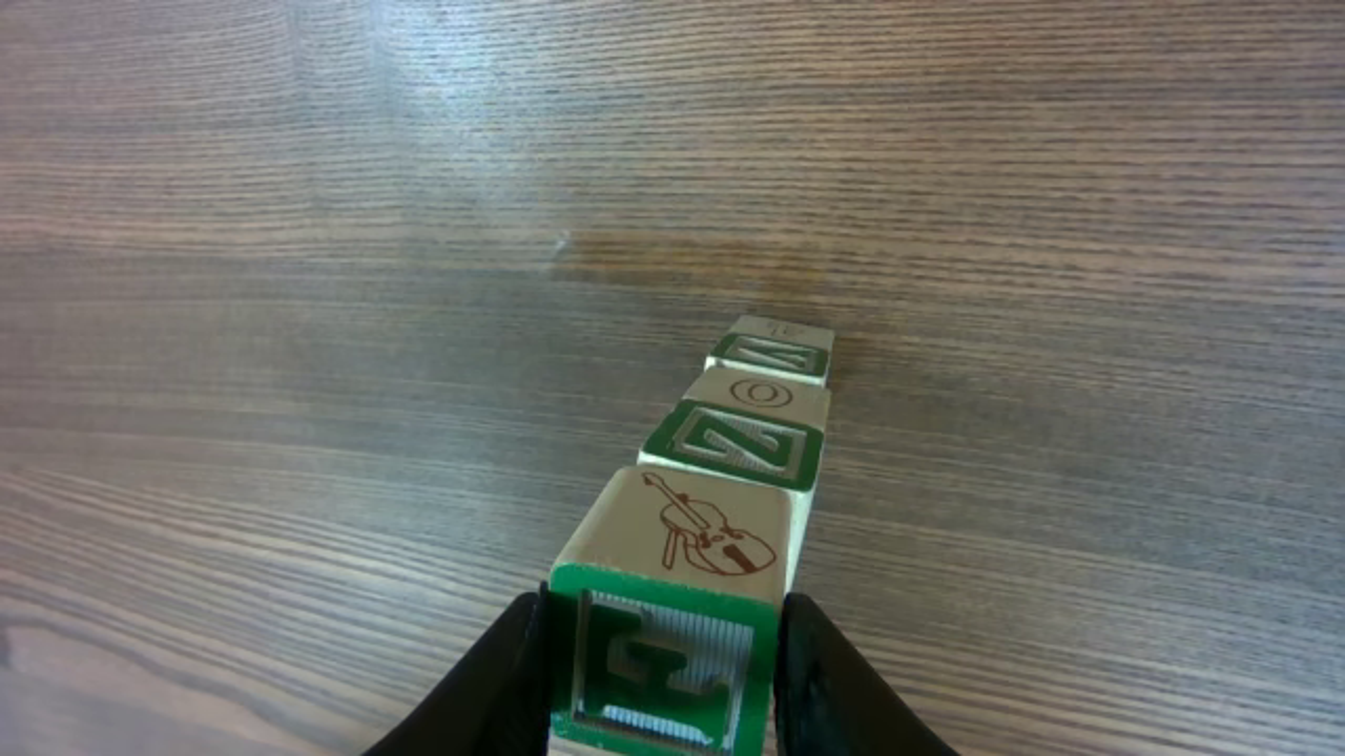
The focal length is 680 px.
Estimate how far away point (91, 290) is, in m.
0.314
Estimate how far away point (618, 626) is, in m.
0.087
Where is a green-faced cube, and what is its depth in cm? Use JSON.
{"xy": [669, 565], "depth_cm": 8.9}
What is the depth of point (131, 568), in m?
0.362
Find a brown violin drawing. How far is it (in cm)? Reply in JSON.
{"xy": [721, 549], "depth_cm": 9.3}
